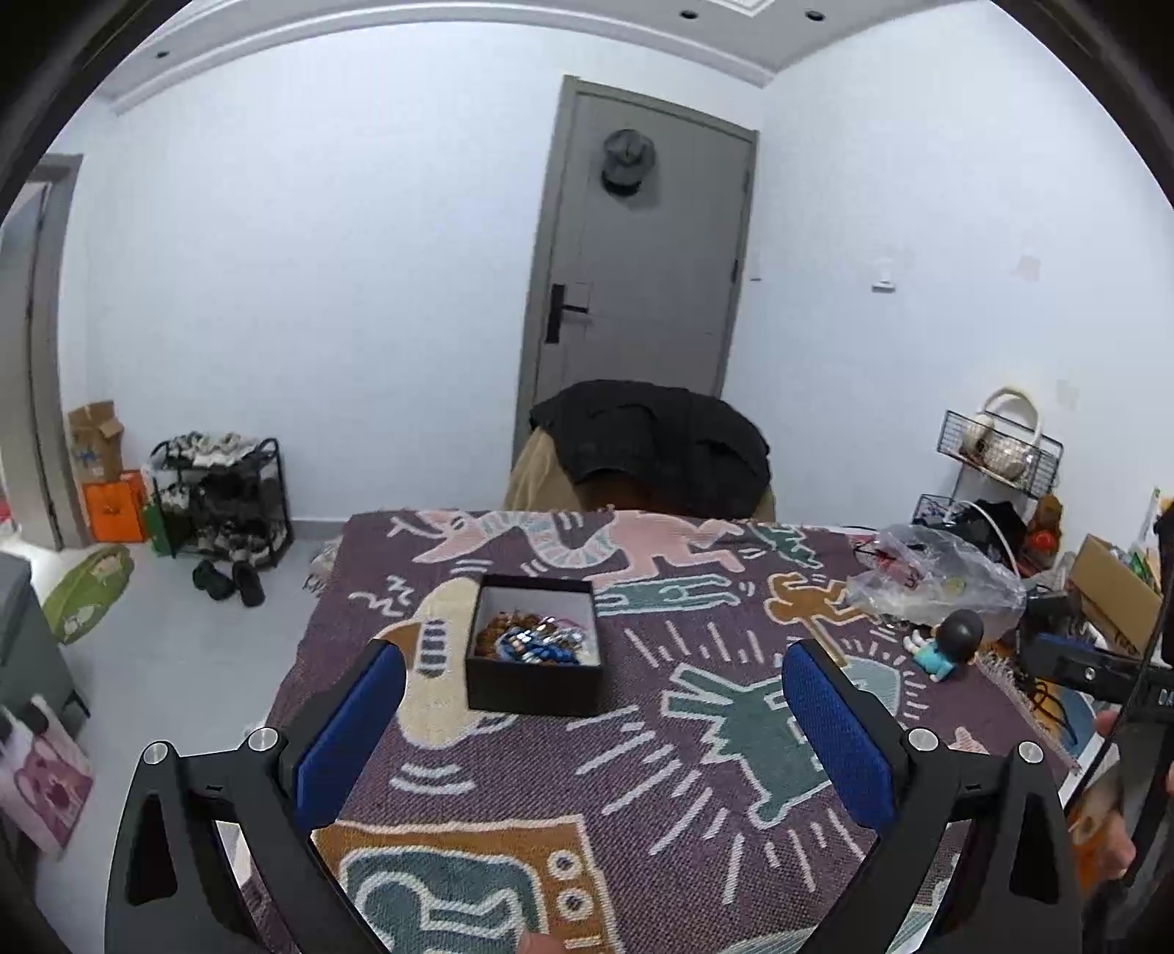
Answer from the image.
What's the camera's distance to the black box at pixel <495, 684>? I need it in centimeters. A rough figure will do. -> The depth is 32 centimeters.
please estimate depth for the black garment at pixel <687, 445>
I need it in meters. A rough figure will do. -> The black garment at pixel <687, 445> sits about 0.87 meters away.
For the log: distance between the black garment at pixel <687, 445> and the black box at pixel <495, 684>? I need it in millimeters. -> It comes to 659 millimeters.
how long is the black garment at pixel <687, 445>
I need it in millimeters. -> close to 495 millimeters
